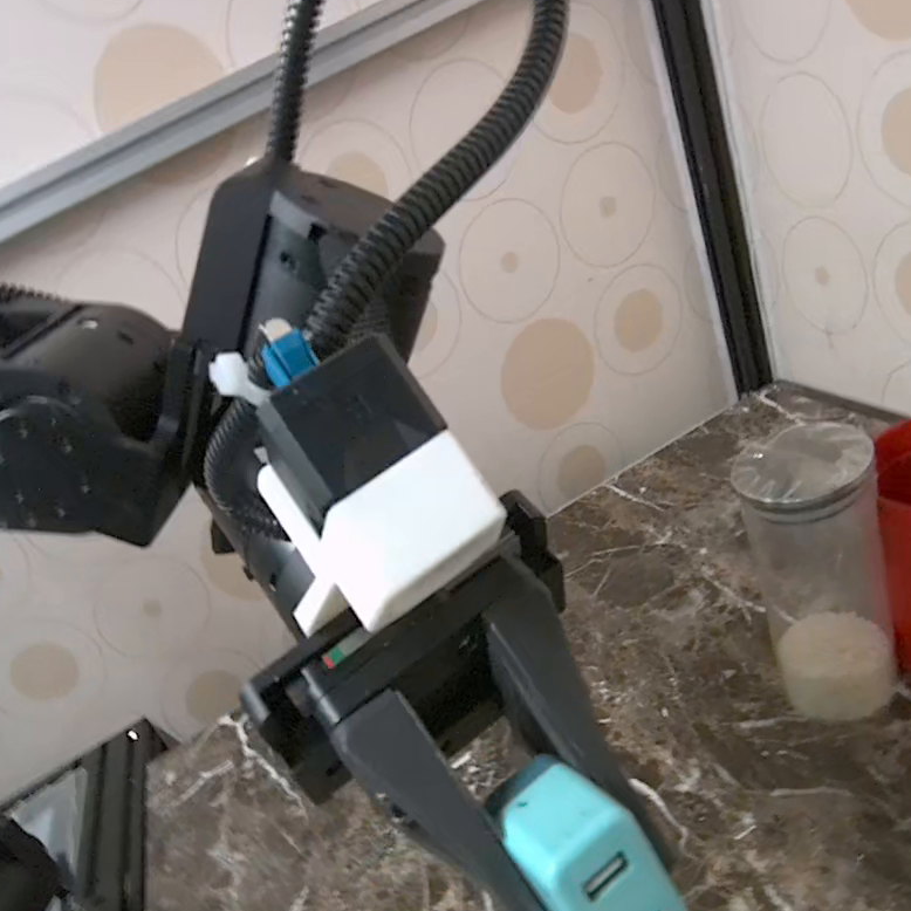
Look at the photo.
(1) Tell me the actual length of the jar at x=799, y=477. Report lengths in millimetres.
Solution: Approx. 162 mm.
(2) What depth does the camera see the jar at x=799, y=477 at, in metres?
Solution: Approx. 0.396 m.
